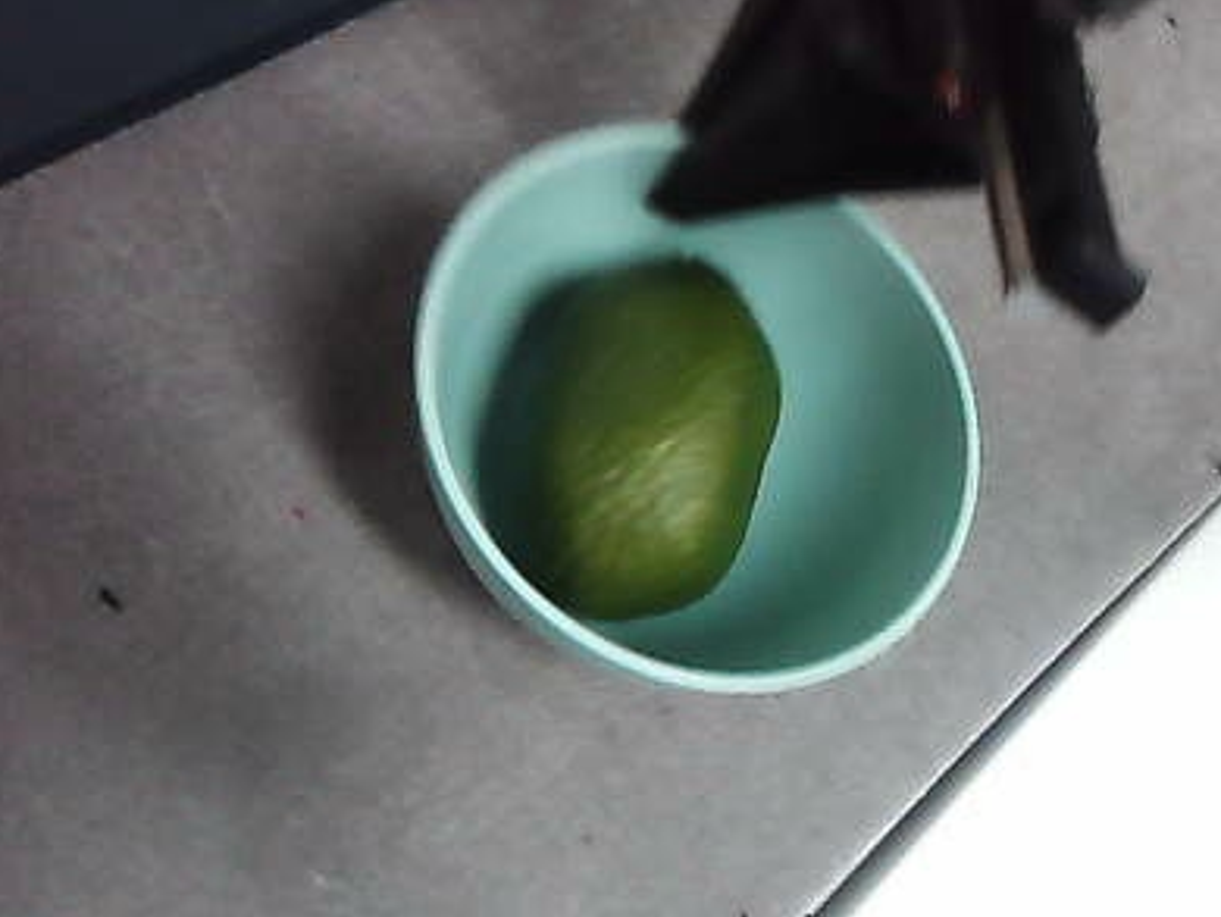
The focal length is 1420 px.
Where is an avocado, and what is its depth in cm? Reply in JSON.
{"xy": [640, 436], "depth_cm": 29.7}
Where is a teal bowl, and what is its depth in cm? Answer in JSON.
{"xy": [903, 546], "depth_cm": 32.5}
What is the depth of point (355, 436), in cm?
32.4
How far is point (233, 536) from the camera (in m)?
0.306
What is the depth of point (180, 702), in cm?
29.4
